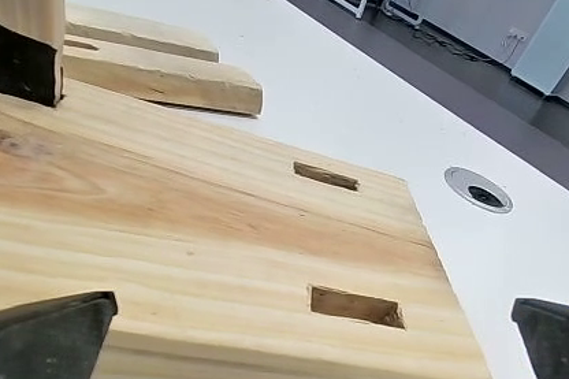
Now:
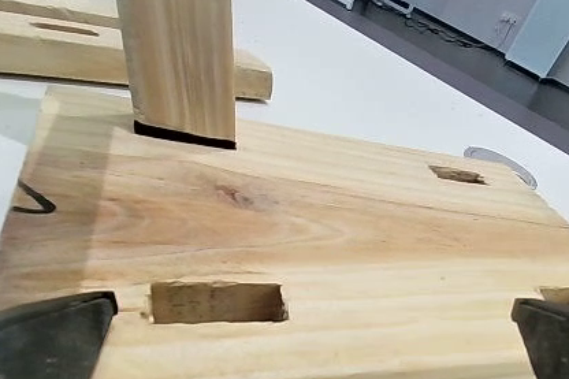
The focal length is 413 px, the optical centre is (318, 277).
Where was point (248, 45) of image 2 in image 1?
[239, 61]
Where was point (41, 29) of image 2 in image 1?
hidden
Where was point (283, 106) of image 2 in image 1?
[270, 120]
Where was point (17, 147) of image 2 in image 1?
hidden
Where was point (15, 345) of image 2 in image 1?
on the gripper
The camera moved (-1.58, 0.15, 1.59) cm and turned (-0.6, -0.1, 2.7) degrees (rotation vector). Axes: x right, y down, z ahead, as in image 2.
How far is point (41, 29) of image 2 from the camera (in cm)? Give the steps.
In image 1: hidden, so can't triangulate
Depth by eye ≈ 19.9 cm
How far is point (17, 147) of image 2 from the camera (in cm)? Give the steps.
In image 1: hidden, so can't triangulate
Depth by eye ≈ 15.9 cm
